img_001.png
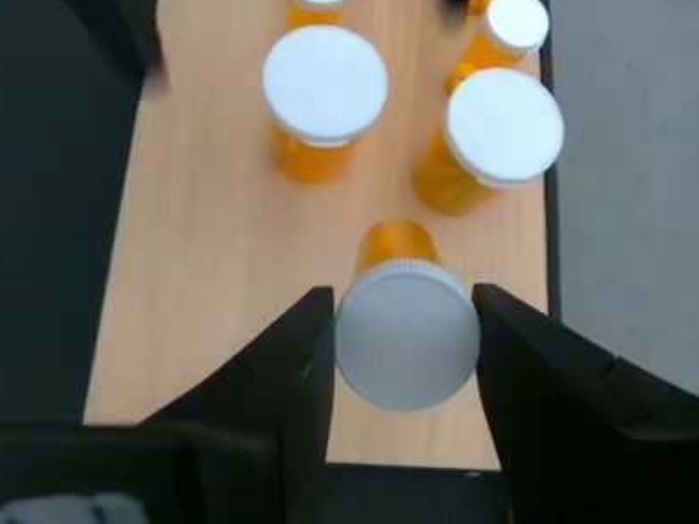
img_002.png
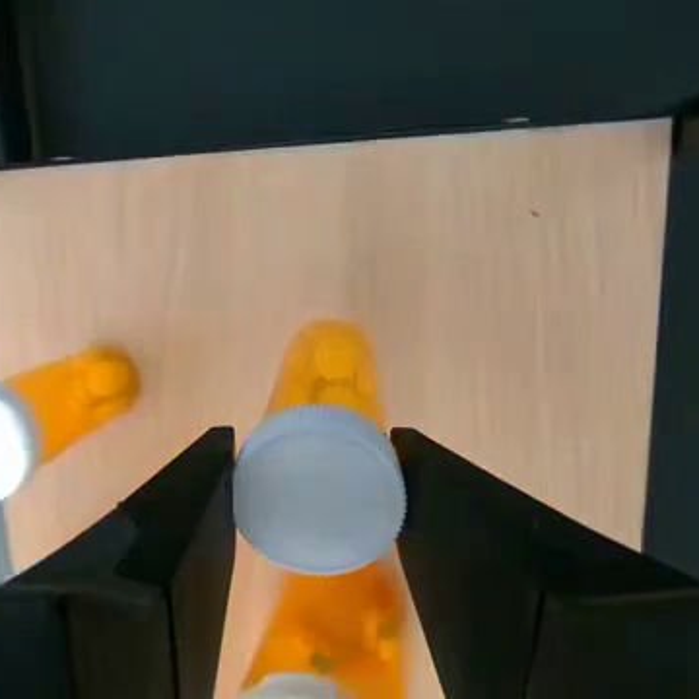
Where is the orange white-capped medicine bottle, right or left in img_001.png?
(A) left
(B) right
(B)
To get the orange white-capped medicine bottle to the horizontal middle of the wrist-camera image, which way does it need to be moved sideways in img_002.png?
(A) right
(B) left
(A)
